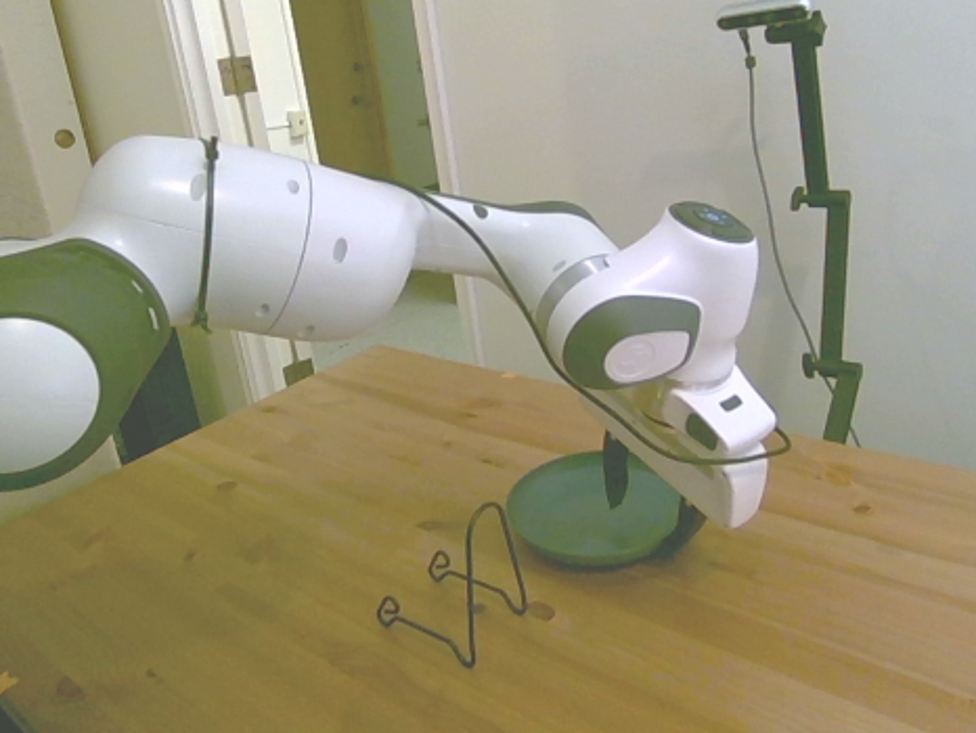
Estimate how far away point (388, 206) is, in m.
0.49
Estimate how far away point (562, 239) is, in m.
0.64
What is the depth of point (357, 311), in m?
0.48
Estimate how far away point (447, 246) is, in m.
0.62
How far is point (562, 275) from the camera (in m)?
0.61
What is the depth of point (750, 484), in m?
0.66
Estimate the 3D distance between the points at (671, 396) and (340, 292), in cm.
31.7
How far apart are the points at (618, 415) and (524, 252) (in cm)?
20.5
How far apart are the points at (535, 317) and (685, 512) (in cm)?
24.6
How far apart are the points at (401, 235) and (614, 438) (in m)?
0.39
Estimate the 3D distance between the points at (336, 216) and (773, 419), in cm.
40.3
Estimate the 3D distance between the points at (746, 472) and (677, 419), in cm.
6.6
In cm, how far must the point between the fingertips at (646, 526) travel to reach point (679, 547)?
5.8
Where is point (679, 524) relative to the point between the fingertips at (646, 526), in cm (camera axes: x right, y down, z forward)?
1.9, -2.3, -6.3
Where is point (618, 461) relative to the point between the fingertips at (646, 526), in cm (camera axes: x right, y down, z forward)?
-2.8, -6.5, -0.8
